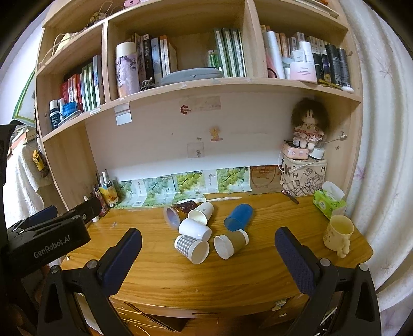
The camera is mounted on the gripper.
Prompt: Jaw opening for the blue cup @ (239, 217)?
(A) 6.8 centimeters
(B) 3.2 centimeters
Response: A

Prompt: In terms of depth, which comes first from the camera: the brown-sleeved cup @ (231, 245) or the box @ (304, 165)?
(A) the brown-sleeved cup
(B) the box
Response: A

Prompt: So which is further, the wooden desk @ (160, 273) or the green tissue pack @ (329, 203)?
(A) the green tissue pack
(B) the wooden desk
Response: A

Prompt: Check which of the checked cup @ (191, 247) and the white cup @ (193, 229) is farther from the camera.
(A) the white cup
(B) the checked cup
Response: A

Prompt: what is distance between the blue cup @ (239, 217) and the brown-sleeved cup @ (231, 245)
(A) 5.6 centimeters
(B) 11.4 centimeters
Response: B

